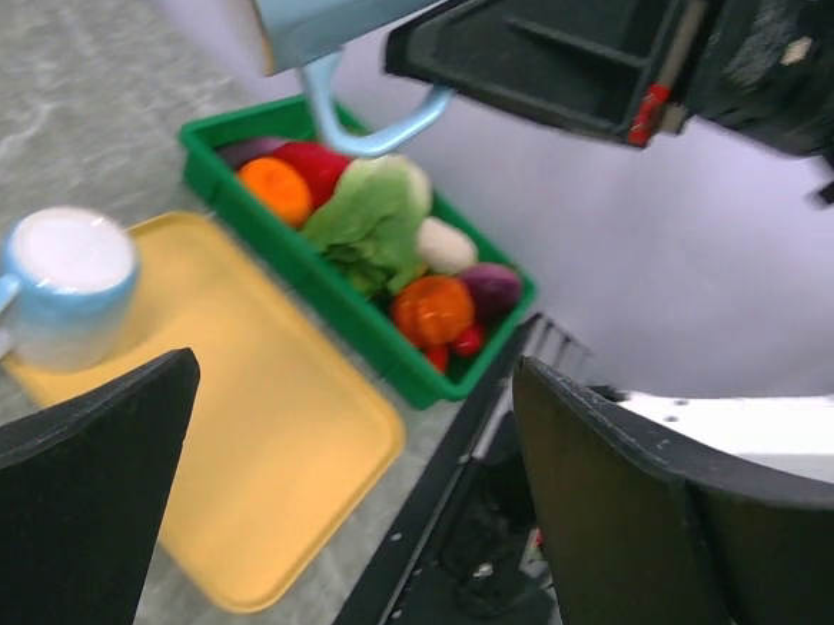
(1) Would pulling the mug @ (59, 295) to the right bring it closer to the centre of the photo?
Solution: Yes.
(2) Is the mug lost if only the right half of the frame is kept?
Solution: Yes.
